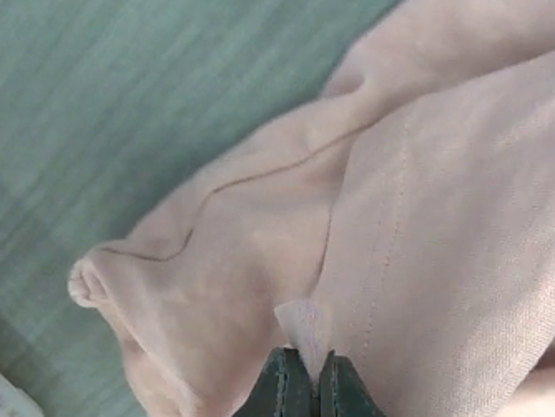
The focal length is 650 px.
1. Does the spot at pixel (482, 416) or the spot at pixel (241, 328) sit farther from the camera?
The spot at pixel (241, 328).
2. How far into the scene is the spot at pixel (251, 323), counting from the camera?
22.0cm.
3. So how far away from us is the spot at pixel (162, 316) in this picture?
22.0cm.
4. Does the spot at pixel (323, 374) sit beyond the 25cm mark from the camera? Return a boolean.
False
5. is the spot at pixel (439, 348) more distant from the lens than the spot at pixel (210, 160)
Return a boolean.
False
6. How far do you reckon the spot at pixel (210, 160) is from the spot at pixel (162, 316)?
6.2cm.
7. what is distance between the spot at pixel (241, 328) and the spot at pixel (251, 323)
0.4cm.
